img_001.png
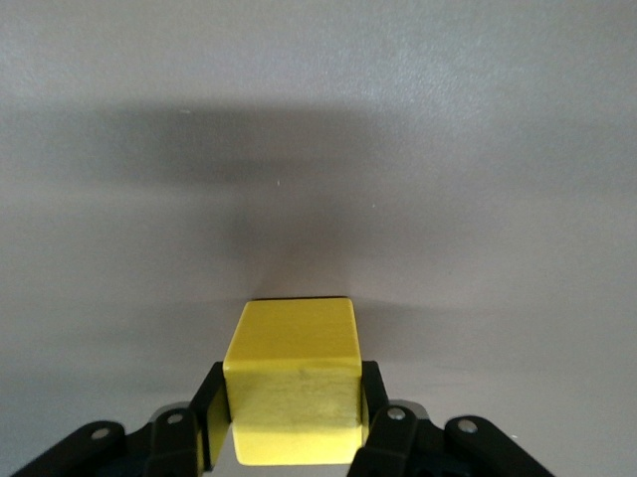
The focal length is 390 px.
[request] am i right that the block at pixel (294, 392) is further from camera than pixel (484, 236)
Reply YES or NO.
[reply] NO
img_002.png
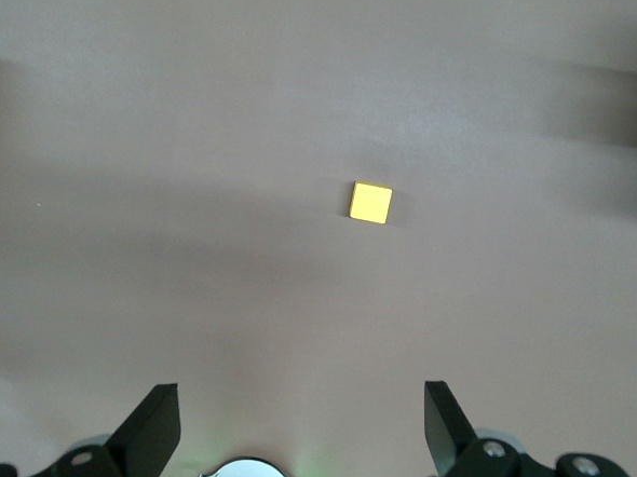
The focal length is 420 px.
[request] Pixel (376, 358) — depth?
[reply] ~67.4 centimetres
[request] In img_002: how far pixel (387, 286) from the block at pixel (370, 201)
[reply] ~14.7 centimetres
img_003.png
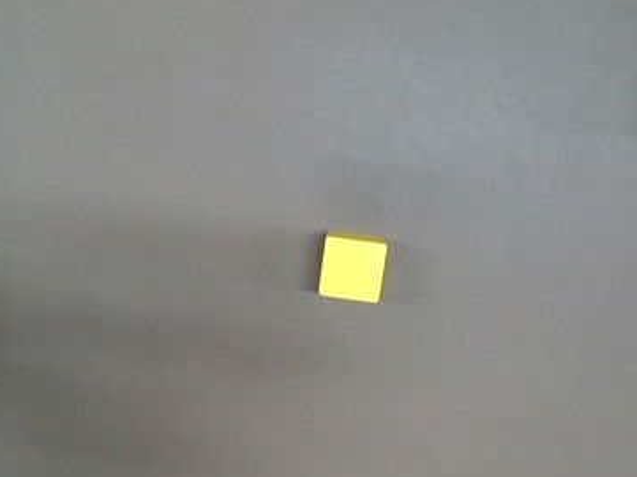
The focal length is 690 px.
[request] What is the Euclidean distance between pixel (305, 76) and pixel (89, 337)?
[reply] ~29.9 centimetres
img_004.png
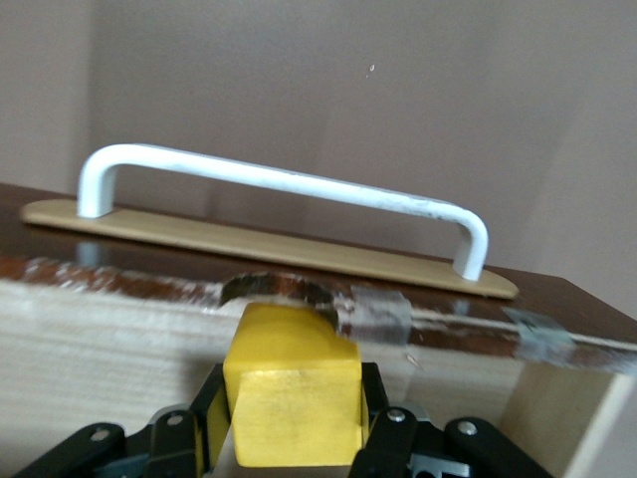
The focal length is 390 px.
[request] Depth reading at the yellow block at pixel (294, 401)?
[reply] ~13.9 centimetres
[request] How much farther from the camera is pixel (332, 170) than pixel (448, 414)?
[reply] ~6.7 centimetres
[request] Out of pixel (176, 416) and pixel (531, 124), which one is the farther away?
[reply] Pixel (531, 124)
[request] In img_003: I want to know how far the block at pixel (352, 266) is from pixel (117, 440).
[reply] ~28.2 centimetres
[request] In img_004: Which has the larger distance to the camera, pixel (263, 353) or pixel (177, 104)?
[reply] Pixel (177, 104)
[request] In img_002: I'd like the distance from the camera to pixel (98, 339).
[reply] ~70.0 centimetres
